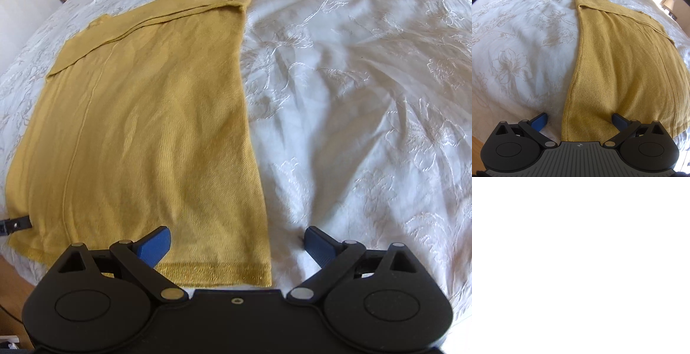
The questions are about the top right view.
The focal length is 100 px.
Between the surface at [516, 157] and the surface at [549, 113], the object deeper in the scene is the surface at [549, 113].
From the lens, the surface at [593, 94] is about 12.2 cm away.
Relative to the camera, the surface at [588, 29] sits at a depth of 13.7 cm.
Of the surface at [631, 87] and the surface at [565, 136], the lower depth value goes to the surface at [565, 136].
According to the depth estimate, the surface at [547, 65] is 12.0 cm from the camera.
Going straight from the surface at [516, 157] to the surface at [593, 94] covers 10.3 cm.
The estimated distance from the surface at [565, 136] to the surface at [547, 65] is 9.3 cm.
